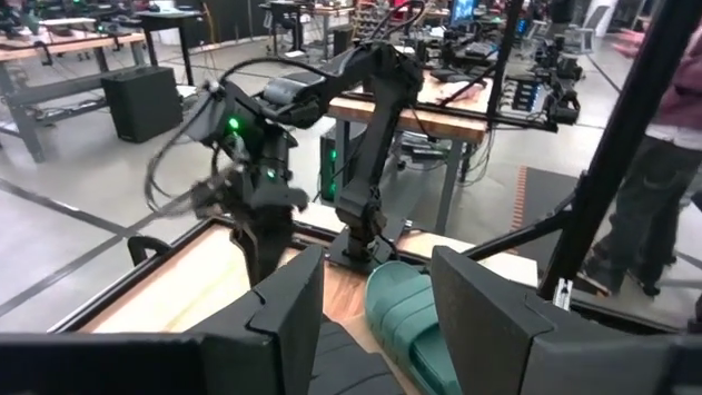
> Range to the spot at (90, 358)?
Approx. 1.3 inches.
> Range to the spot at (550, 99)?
Approx. 56.7 inches.
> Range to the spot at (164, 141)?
Approx. 133.5 inches.
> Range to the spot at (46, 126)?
Approx. 136.6 inches.
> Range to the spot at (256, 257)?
Approx. 18.2 inches.
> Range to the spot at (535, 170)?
Approx. 126.9 inches.
